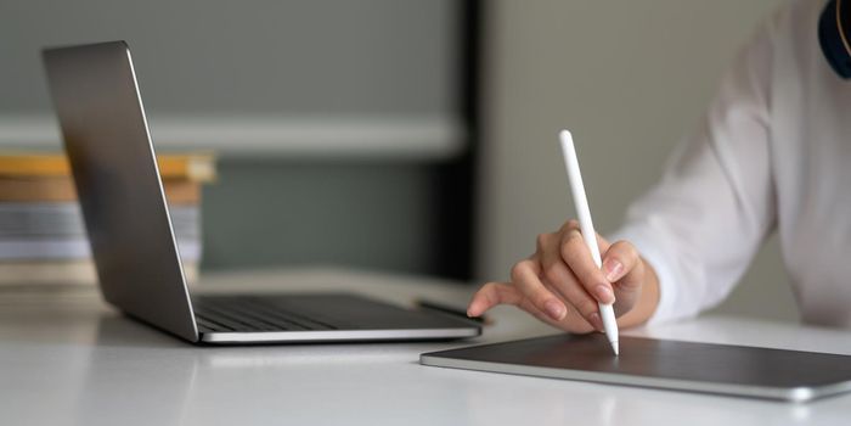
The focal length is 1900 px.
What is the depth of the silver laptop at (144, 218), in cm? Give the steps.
Endpoints: (44, 49), (413, 339)
Real size ≈ 34.6 cm
Size in pixels = √((413 − 44)² + (339 − 49)²) = 469 px
Distance from the camera = focal length × real size / size in pixels = 1900 × 34.6 / 469 = 140.2 cm
